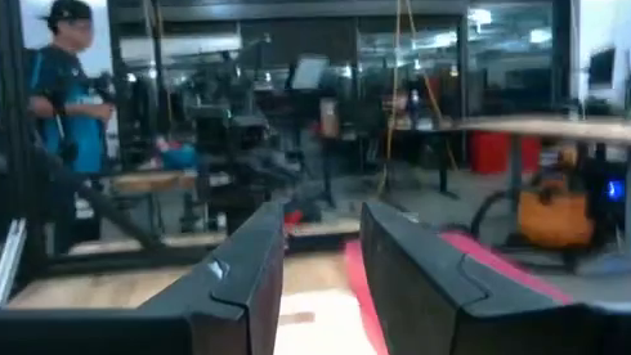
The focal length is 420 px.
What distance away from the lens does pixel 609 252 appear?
2934 millimetres

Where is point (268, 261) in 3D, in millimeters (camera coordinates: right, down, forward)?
(-8, 15, 75)

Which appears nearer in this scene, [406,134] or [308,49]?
[308,49]

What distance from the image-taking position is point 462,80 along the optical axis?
4.602 m

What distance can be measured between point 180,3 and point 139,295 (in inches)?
148.85

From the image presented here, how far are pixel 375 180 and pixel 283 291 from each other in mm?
3921

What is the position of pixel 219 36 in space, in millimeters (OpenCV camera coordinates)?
(-929, -1363, 3931)

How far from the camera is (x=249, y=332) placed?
0.201 feet

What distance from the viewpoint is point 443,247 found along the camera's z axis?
3.17 inches

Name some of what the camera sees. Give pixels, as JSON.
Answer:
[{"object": "cap", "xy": [71, 9]}]

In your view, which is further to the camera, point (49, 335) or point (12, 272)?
point (12, 272)

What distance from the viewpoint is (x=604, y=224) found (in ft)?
9.519

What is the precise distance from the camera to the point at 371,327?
0.517 m

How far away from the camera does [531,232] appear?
2983mm

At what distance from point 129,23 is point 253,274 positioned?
378.7 centimetres

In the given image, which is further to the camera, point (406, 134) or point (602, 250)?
point (406, 134)

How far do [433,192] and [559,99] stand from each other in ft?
5.982

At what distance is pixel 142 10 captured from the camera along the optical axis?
3315 millimetres
